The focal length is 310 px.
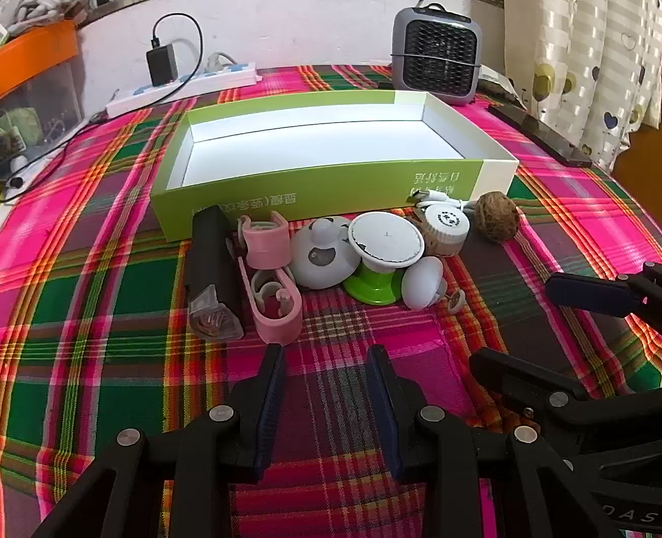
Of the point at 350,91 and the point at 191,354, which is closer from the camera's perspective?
the point at 191,354

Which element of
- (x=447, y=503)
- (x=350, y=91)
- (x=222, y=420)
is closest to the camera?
(x=447, y=503)

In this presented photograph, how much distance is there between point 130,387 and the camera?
11.4cm

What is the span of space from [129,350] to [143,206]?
0.398 feet

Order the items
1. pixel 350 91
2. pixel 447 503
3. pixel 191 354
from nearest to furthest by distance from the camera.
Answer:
pixel 447 503 → pixel 191 354 → pixel 350 91

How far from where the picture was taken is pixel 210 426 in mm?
68

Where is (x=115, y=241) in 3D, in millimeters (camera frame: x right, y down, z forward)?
(-147, -20, 177)

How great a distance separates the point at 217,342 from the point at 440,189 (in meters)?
0.160

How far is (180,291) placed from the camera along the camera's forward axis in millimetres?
151

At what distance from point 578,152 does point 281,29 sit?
0.530 m

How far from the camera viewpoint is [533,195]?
224mm

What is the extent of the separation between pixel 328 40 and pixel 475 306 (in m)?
0.571

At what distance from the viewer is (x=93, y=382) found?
4.45 inches

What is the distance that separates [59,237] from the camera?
183 millimetres

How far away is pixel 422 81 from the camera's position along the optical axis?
13.56 inches

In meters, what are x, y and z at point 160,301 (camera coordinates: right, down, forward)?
(-0.089, 0.017, 0.147)

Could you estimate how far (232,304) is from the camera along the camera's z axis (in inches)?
4.76

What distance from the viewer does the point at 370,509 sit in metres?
0.087

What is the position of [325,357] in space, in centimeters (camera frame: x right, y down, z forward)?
(-0.2, 3.8, 13.0)

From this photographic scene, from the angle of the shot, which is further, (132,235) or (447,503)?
(132,235)

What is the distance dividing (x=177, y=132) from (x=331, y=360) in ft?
0.681

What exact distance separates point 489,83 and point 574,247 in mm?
405

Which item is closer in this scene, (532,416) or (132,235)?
(532,416)
